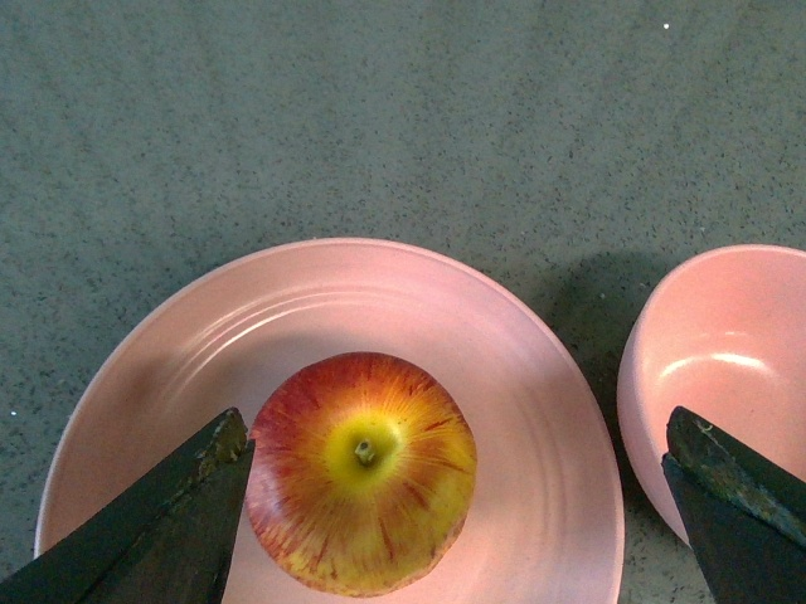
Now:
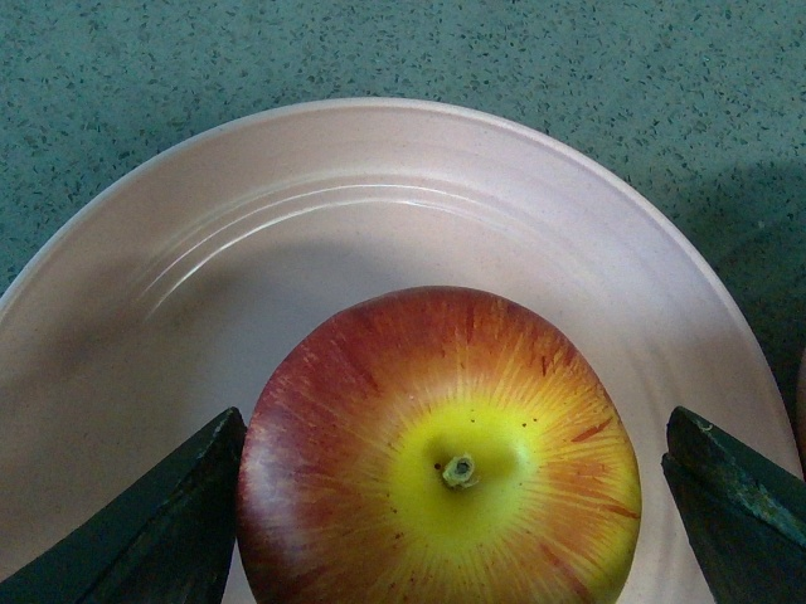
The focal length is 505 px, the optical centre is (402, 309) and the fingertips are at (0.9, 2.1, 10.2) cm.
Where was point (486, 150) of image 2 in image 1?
[401, 265]
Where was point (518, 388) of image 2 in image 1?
[395, 403]
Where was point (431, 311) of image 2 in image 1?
[349, 364]
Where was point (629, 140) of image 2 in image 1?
[506, 246]
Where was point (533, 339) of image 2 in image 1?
[405, 377]
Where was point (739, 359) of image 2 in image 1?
[574, 388]
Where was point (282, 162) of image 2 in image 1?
[265, 284]
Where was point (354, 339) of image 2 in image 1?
[306, 381]
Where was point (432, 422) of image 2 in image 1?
[349, 423]
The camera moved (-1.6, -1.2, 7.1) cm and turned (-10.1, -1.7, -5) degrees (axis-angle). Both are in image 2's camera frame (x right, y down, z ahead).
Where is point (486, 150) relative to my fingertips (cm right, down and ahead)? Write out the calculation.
In image 1: (401, 265)
Lens distortion: small
Corrected for the turn = (401, 265) rotated by (10.1, 1.7, 5) degrees = (424, 174)
Shift in x = 424 - 486 = -62 px
Pixels from centre = 424 - 402 = 22 px
Depth = (focal length * move right - pixels from centre * move ahead) / shift = (505 * (-1.6) - 22 * 7.1) / (-62) = (-808 - 156.2) / (-62) = -964.2 / (-62) = 15.6 cm
Right of the camera = (x - centre x) * depth / focal length = (486 - 402) * 15.6 / 505 = 2.6 cm
Down from the camera = (y - centre y) * depth / focal length = (150 - 309) * 15.6 / 505 = -4.9 cm
From the fingertips = (right, down, depth) - fingertips = (2.6, -4.9, 15.6) - (0.9, 2.1, 10.2) = (1.7, -7.0, 5.4) cm
Between the fingers? no
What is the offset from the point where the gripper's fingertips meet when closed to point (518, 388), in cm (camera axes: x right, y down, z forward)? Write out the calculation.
In image 1: (395, 403)
Lens distortion: small
Corrected for the turn = (395, 403) rotated by (10.1, 1.7, 5) degrees = (406, 313)
Shift in x = 406 - 518 = -112 px
Pixels from centre = 406 - 402 = 4 px
Depth = (focal length * move right - pixels from centre * move ahead) / shift = (505 * (-1.6) - 4 * 7.1) / (-112) = (-808 - 28.4) / (-112) = -836.4 / (-112) = 7.5 cm
Right of the camera = (x - centre x) * depth / focal length = (518 - 402) * 7.5 / 505 = 1.7 cm
Down from the camera = (y - centre y) * depth / focal length = (388 - 309) * 7.5 / 505 = 1.2 cm
From the fingertips = (right, down, depth) - fingertips = (1.7, 1.2, 7.5) - (0.9, 2.1, 10.2) = (0.8, -0.9, -2.7) cm
Between the fingers? no
